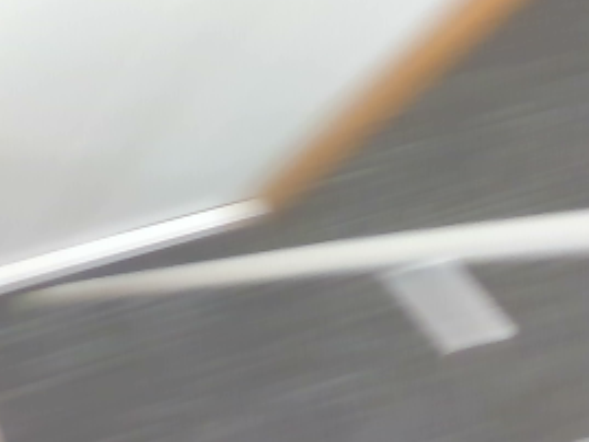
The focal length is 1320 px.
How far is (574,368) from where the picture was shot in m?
1.794

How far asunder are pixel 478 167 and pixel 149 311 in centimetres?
54.6

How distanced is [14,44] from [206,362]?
2.613ft

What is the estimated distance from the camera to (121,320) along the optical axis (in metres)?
1.585

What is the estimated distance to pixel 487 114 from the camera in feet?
6.257

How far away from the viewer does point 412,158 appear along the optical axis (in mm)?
1846

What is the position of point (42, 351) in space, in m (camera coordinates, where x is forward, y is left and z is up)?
(1.540, 0.292, -0.151)

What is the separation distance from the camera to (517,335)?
1.770 metres

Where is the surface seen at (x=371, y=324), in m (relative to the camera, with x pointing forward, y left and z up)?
(1.704, -0.096, -0.131)

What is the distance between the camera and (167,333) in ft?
5.257

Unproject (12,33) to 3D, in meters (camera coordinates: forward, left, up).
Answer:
(0.857, 0.186, 0.123)

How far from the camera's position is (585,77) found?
1.988 m

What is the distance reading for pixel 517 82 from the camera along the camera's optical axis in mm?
1942

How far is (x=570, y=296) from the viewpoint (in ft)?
5.973
